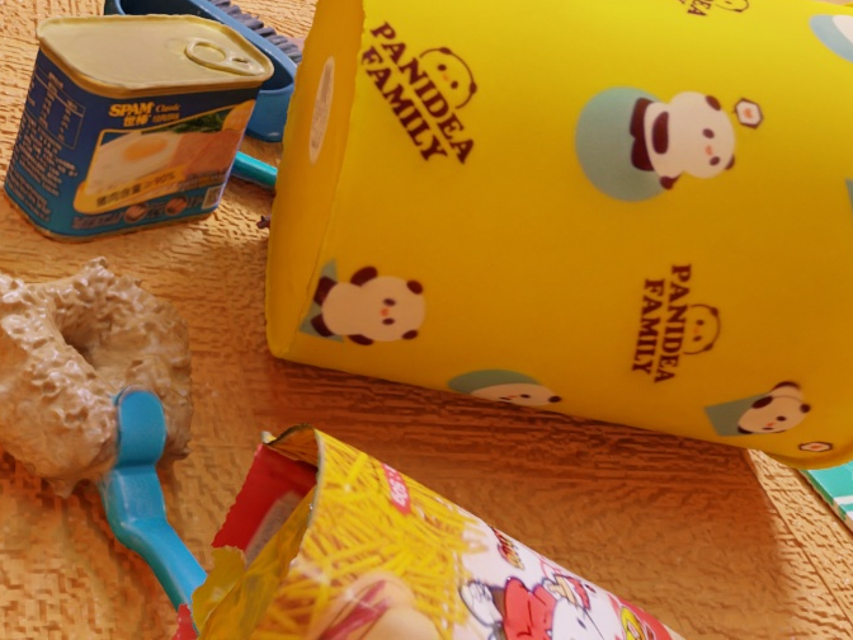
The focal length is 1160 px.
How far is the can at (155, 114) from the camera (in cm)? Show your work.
Endpoints: (6, 193), (273, 70)
Actual size ≈ 13.3 cm
Size in pixels = √((273 − 6)² + (193 − 70)²) = 294 px
Depth = focal length × actual size ÷ size in pixels = 1160 × 13.3 ÷ 294 = 52.5 cm
